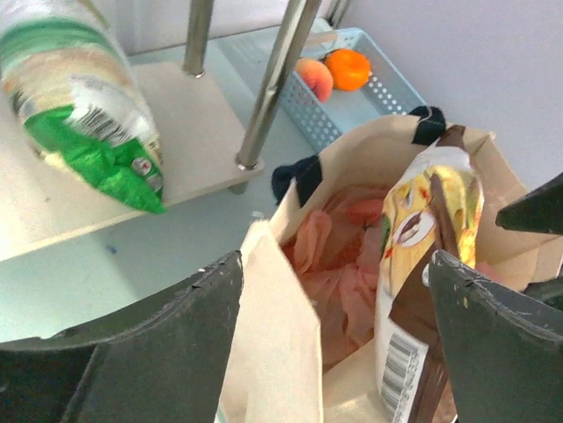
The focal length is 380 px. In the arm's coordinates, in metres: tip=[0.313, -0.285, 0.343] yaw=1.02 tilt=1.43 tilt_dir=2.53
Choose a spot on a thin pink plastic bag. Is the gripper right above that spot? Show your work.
Thin pink plastic bag: at (343, 273)
Going straight down, the gripper lands at: (227, 369)
Gap right in the picture ~ 0.099 m
Gap up in the picture ~ 0.091 m
Picture right, in the arm's axes = (cos(yaw), sin(yaw)) = (cos(1.02), sin(1.02)) = (0.523, 0.852)
Picture up, in the arm's axes = (-sin(yaw), cos(yaw)) = (-0.852, 0.523)
Move = gap right * picture right + gap up * picture up = 0.099 * (0.523, 0.852) + 0.091 * (-0.852, 0.523) = (-0.026, 0.132) m
Goal = tip + move = (0.313, -0.285) + (-0.026, 0.132) = (0.287, -0.153) m
Length of the move = sqrt((-0.026)**2 + 0.132**2) = 0.135 m
Lined up (within 0.02 m)? 0.135 >= 0.02, so no
